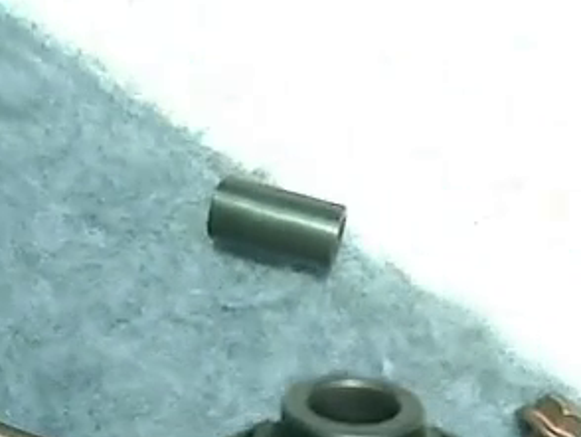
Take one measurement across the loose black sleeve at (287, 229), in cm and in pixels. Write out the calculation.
Actual size ~ 3.6 cm
Edge pixels: (210, 206), (340, 245)
Apparent size = sqrt((340 - 210)**2 + (245 - 206)**2) = 136 px
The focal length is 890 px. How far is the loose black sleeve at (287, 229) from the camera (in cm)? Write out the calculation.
Depth = focal length * actual size / apparent size = 890 * 3.6 / 136 = 23.6 cm
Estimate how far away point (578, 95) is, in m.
0.241
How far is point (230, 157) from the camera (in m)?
0.247
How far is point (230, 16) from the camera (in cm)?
24.3
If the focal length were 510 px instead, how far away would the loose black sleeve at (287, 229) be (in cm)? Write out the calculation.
Depth = focal length * actual size / apparent size = 510 * 3.6 / 136 = 13.5 cm
